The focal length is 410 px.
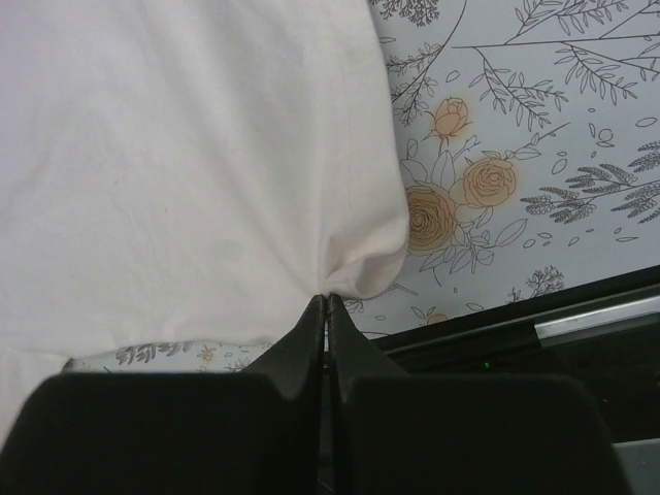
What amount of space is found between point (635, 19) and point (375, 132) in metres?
0.122

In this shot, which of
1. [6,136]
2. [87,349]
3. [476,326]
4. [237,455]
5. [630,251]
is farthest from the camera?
[87,349]

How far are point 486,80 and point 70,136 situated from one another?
27.1cm

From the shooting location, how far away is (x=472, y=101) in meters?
0.205

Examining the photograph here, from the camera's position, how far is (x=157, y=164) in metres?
0.266

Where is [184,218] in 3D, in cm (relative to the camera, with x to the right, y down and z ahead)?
(-9.8, -2.3, 27.1)

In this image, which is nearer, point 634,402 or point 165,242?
point 634,402

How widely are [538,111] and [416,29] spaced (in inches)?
2.90

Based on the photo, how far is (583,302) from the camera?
0.220 metres

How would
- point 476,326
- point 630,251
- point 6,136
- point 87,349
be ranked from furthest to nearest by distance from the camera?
point 87,349 > point 6,136 > point 476,326 > point 630,251

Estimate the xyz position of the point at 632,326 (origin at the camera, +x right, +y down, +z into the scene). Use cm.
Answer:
(16.3, 4.0, 21.6)

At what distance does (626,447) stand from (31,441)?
296 millimetres

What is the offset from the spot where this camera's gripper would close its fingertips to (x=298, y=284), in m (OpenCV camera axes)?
(-0.018, 0.001, 0.100)

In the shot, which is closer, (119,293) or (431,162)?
(431,162)

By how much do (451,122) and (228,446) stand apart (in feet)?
0.691

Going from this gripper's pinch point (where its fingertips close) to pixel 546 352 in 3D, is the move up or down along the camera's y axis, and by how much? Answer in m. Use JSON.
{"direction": "down", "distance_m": 0.038}

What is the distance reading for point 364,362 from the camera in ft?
0.279

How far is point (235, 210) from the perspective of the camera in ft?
0.835

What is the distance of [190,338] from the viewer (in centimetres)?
29.9

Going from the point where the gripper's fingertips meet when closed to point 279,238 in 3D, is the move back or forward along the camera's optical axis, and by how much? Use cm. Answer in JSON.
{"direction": "forward", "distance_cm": 9.6}

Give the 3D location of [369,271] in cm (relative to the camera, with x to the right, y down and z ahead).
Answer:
(1.8, 0.9, 18.1)

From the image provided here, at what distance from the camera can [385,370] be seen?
0.262 feet

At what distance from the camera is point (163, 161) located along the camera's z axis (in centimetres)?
26.4

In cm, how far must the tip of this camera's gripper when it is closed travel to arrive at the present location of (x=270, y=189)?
11.2

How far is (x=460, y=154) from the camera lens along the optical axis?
0.703ft

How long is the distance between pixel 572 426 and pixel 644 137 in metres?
0.215

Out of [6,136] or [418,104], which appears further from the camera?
[6,136]
